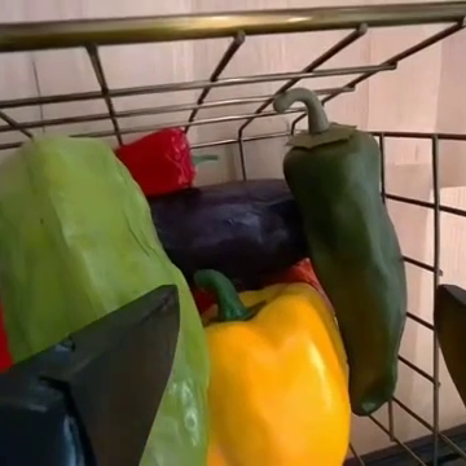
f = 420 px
Moving straight along its axis, the tool tip reaches the level of the dark green pepper seen at [332, 161] after 51 millimetres.
To be level with the red pepper seen at [159, 161], the gripper must still advance 84 millimetres.
Relative to the end effector, the purple aubergine seen at [228, 225] falls on the left.
Moving straight along its axis, the tool tip reaches the level of the purple aubergine seen at [228, 225] after 75 millimetres.
The along-axis distance from the fingertips to the yellow pepper seen at [277, 395] works out to 19 millimetres.
